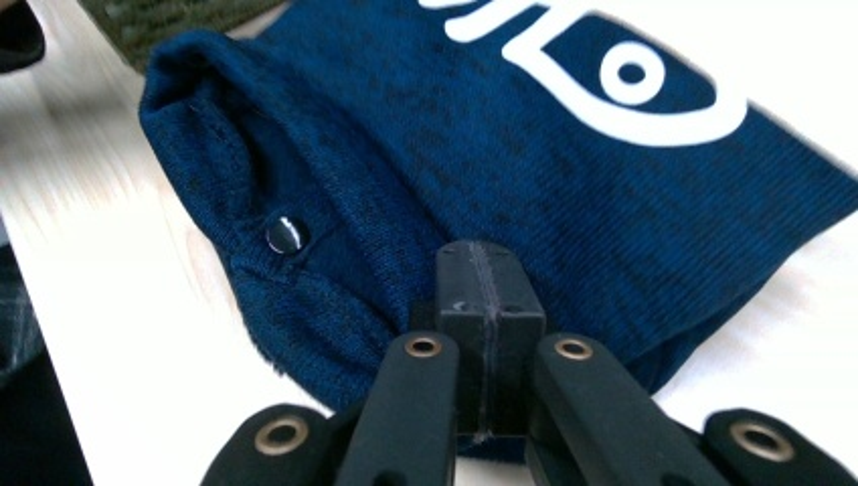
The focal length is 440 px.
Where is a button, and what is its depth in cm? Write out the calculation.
Pixel: (288, 235)
Edge pixels: (274, 250), (301, 222)
Span in pixels = sqrt((301 - 274)^2 + (250 - 222)^2) = 39 px
Physical span: about 1.3 cm
Depth = focal length * physical span / span in pixels = 440 * 1.3 / 39 = 14.7 cm
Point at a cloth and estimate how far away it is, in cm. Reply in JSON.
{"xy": [411, 124], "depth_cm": 16.4}
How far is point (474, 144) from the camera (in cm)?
15.4
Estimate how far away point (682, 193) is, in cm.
11.9
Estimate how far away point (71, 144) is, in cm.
25.3
